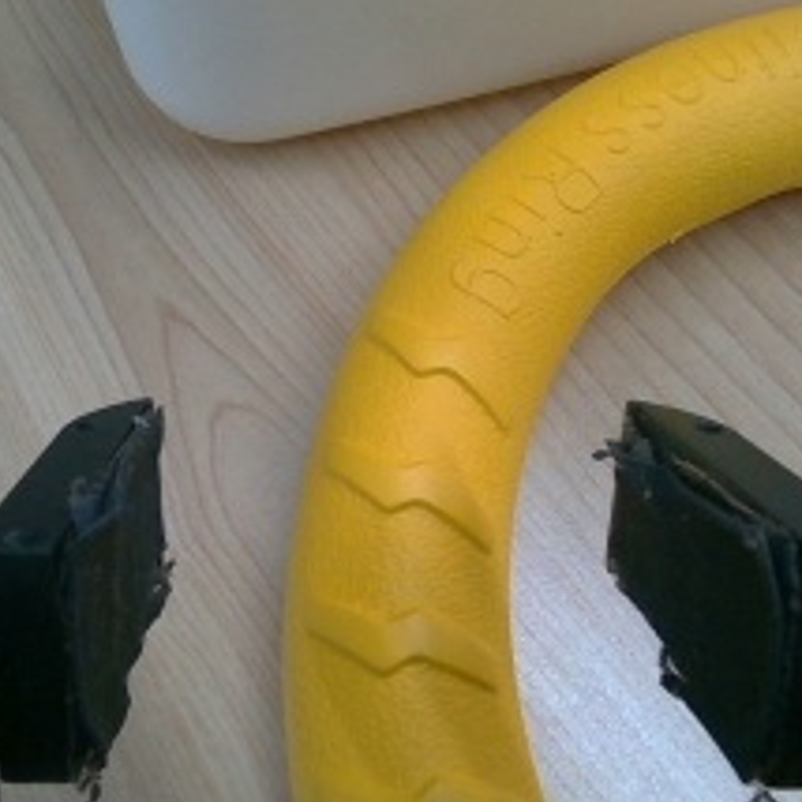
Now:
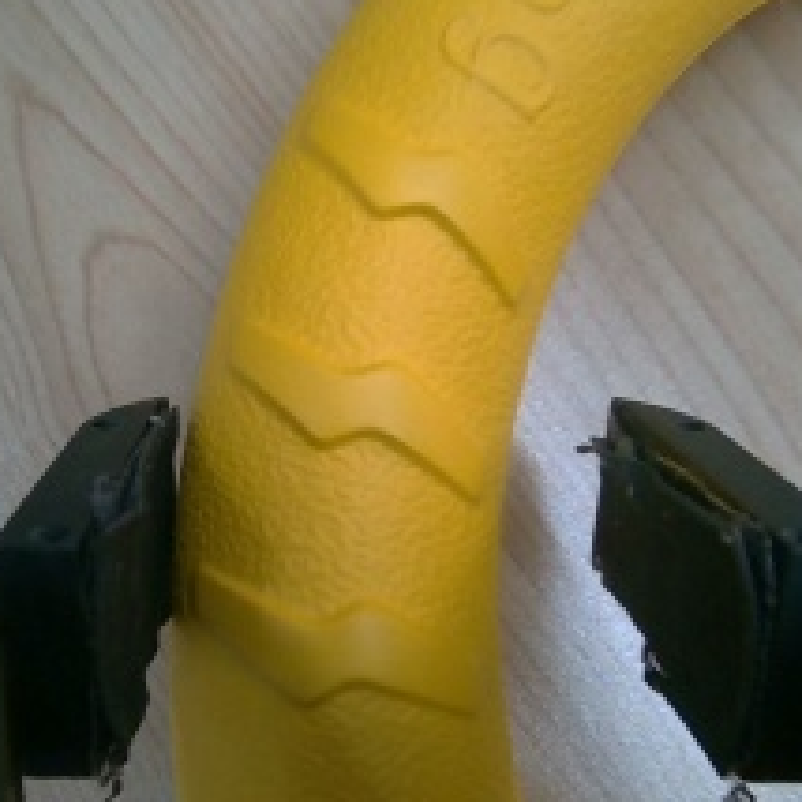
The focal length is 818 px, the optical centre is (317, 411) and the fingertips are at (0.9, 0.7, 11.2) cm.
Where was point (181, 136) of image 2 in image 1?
[277, 339]
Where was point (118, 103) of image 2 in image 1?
[233, 318]
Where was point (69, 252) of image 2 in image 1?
[199, 416]
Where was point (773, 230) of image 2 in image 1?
[695, 391]
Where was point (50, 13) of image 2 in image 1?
[186, 261]
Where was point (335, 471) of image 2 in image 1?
[397, 527]
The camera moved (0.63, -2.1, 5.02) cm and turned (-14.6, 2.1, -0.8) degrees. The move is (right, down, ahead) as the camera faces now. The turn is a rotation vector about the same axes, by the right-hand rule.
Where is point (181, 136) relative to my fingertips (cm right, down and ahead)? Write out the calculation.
Match in image 1: (277, 339)
Lens distortion: small
Corrected for the turn = (277, 339) rotated by (14.6, -2.1, 0.8) degrees = (246, 118)
Disparity in x = 246 - 181 = 65 px
Pixels from centre = 246 - 317 = -71 px
Depth = (focal length * move right - pixels from centre * move ahead) / disparity = (818 * 0.63 - (-71) * 5.02) / 65 = (515.34 - (-356.42)) / 65 = 871.76 / 65 = 13.4 cm
Right of the camera = (x - centre x) * depth / focal length = (181 - 317) * 13.4 / 818 = -2.2 cm
Down from the camera = (y - centre y) * depth / focal length = (136 - 411) * 13.4 / 818 = -4.5 cm
Offset = (right, down, depth) - fingertips = (-2.2, -4.5, 13.4) - (0.9, 0.7, 11.2) = (-3.1, -5.2, 2.2) cm
Would the fingertips close on that exact spot? no
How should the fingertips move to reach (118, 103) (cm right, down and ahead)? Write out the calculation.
Match in image 1: (233, 318)
Lens distortion: small
Corrected for the turn = (233, 318) rotated by (14.6, -2.1, 0.8) degrees = (199, 93)
Disparity in x = 199 - 118 = 81 px
Pixels from centre = 199 - 317 = -118 px
Depth = (focal length * move right - pixels from centre * move ahead) / disparity = (818 * 0.63 - (-118) * 5.02) / 81 = (515.34 - (-592.36)) / 81 = 1107.7 / 81 = 13.7 cm
Right of the camera = (x - centre x) * depth / focal length = (118 - 317) * 13.7 / 818 = -3.3 cm
Down from the camera = (y - centre y) * depth / focal length = (103 - 411) * 13.7 / 818 = -5.2 cm
Offset = (right, down, depth) - fingertips = (-3.3, -5.2, 13.7) - (0.9, 0.7, 11.2) = (-4.2, -5.9, 2.5) cm
Would the fingertips close on that exact spot? no
